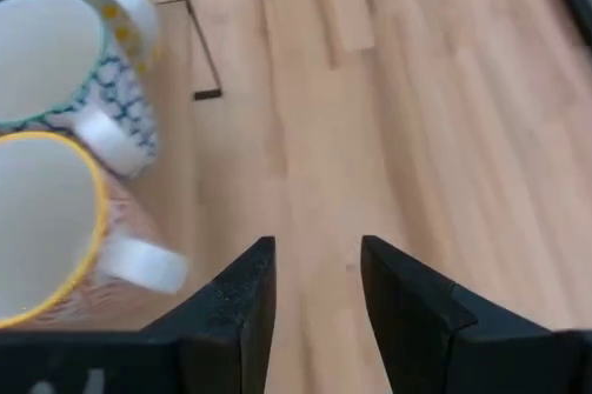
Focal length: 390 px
- Teleop here, how wide is the handle at (137,260) so I can set the jaws? In inches, please. Number only.
= 0.7
- i need the depth for the handle at (137,260)
In inches, please. Number only.
= 6.3
- How long is the handle at (137,260) physically? In inches, please. Number only.
= 1.4
